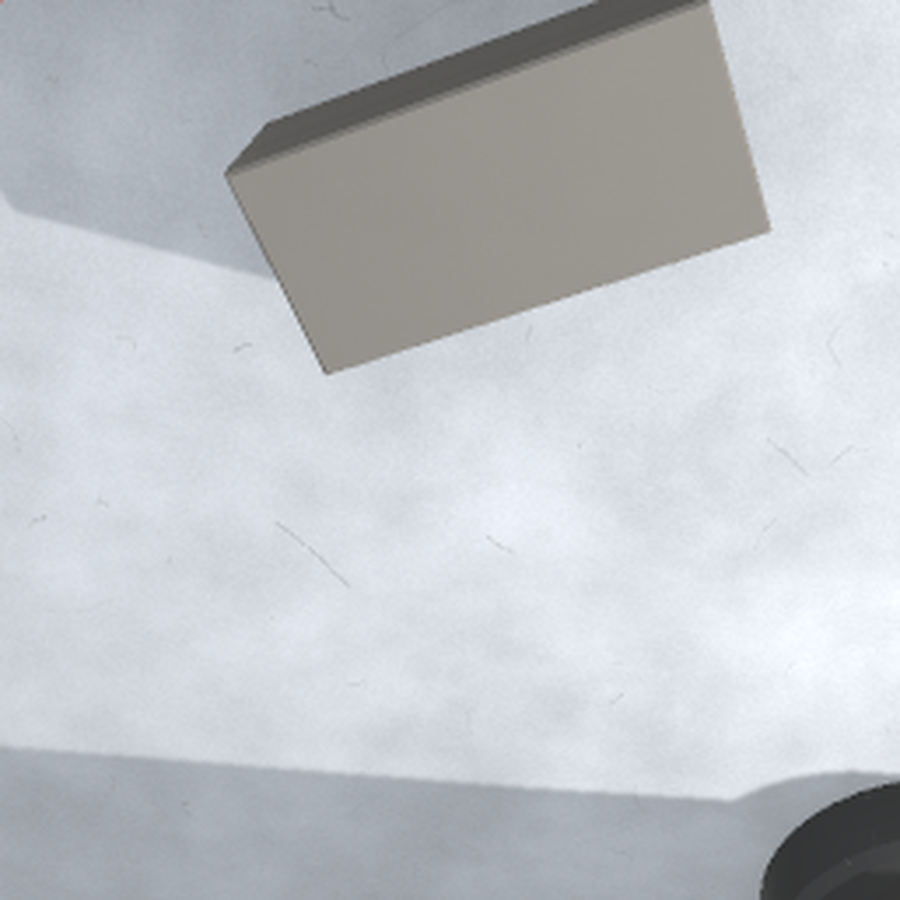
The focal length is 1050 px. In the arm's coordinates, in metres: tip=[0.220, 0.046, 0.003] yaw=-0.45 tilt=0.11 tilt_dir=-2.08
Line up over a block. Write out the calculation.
Block: pixel (506, 176)
Spot straight below the gripper: (517, 223)
Error right in the image ≈ -0.002 m
Error up in the image ≈ 0.009 m
Image right, in the arm's axes = (cos(yaw), sin(yaw)) = (cos(-0.45), sin(-0.45)) = (0.900, -0.435)
Image up, in the arm's axes = (-sin(yaw), cos(yaw)) = (0.435, 0.900)
Move = error right × image right + error up × image up = -0.002 × (0.900, -0.435) + 0.009 × (0.435, 0.900) = (0.002, 0.009) m
New position = tip + move = (0.220, 0.046) + (0.002, 0.009) = (0.222, 0.055) m
Length of the move = √(0.002² + 0.009²) = 0.009 m
Lined up already (within 0.02 m)? 0.009 < 0.02, so yes
